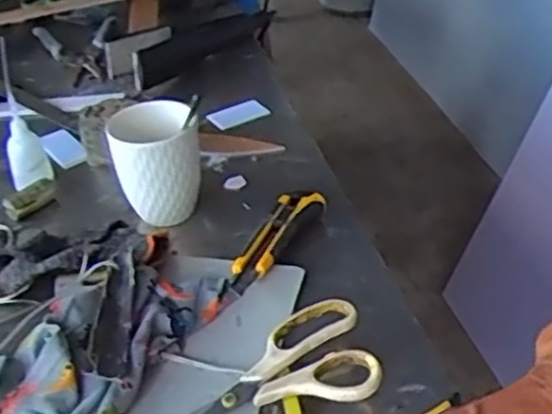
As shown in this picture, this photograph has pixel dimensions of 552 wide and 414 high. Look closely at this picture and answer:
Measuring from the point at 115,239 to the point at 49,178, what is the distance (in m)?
0.146

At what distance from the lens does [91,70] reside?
103.8 centimetres

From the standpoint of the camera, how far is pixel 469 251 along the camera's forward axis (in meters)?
1.579

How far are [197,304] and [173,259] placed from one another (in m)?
0.081

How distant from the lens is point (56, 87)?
1.039 m

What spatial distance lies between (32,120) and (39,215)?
0.192m

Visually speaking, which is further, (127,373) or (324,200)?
(324,200)

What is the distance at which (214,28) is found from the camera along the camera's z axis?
1.071 m

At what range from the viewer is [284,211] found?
2.319ft

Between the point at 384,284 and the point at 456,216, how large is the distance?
1461 mm

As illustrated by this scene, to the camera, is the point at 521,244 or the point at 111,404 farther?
the point at 521,244

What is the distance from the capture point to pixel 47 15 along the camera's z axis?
3.587 ft

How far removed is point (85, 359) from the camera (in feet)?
1.770

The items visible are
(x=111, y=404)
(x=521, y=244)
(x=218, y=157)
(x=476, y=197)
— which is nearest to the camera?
(x=111, y=404)

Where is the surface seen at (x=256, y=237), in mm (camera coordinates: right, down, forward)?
(-17, 27, 669)

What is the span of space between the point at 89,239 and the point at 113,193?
11.4 cm

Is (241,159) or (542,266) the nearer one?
(241,159)

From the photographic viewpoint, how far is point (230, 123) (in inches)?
35.42

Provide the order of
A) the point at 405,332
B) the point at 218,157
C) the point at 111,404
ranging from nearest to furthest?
the point at 111,404 < the point at 405,332 < the point at 218,157

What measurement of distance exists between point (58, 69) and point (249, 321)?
1.929 feet

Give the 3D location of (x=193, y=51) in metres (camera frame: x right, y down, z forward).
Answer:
(-0.110, -0.206, 1.000)

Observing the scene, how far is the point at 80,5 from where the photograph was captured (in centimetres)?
109.7

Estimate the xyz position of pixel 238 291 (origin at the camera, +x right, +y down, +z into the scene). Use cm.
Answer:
(-3.1, 6.9, 62.0)
